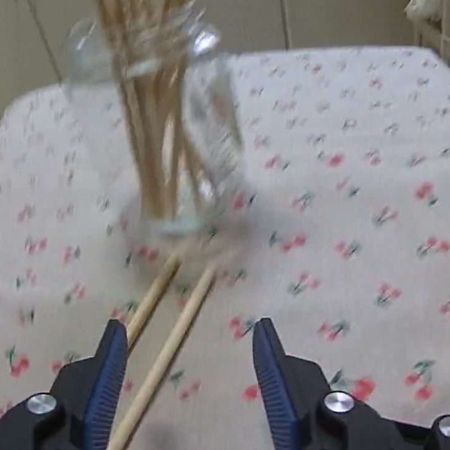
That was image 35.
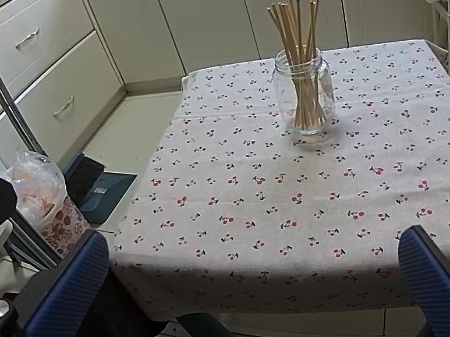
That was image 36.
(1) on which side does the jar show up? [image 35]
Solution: Left.
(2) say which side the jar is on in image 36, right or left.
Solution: Right.
